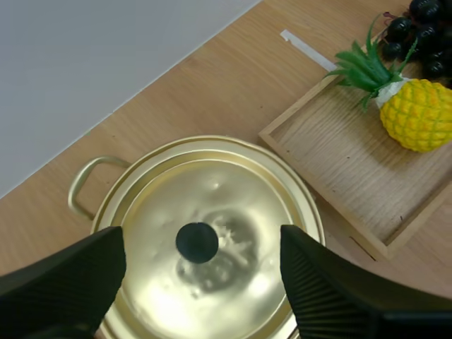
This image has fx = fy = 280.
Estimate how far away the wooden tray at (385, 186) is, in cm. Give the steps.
True size ≈ 15.7 cm
Edges: (306, 94), (427, 216)
Size in pixels = √((427 − 306)² + (216 − 94)²) = 172 px
Distance = focal length × true size / size in pixels = 280 × 15.7 / 172 = 25.6 cm
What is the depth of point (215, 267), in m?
0.188
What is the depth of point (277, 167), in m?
0.209
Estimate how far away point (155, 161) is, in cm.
22.0
